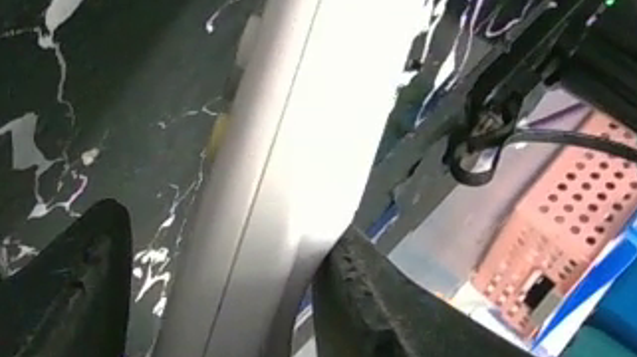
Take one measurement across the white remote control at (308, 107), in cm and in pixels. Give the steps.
True size ≈ 2.1 cm
Opposite edges: (238, 86), (380, 130)
Apparent size = √((380 − 238)² + (130 − 86)²) = 149 px
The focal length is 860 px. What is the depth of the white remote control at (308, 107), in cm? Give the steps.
Depth = focal length × true size / apparent size = 860 × 2.1 / 149 = 12.1 cm
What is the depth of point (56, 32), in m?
0.14
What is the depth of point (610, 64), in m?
0.42
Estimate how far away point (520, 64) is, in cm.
40.3
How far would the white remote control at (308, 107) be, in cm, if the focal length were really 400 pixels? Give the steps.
Depth = focal length × true size / apparent size = 400 × 2.1 / 149 = 5.6 cm
